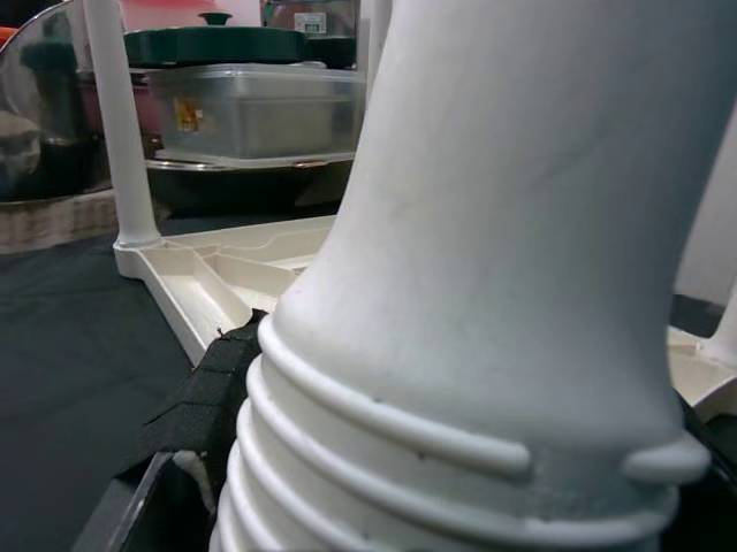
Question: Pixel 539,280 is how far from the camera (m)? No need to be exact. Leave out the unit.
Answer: 0.06

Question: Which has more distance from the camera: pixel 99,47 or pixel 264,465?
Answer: pixel 99,47

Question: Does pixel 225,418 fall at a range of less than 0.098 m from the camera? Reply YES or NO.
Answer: YES.

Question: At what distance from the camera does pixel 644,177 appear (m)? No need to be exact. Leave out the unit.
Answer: 0.06

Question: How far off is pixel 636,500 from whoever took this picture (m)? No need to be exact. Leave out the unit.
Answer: 0.06

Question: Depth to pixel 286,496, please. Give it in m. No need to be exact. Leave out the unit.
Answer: 0.06

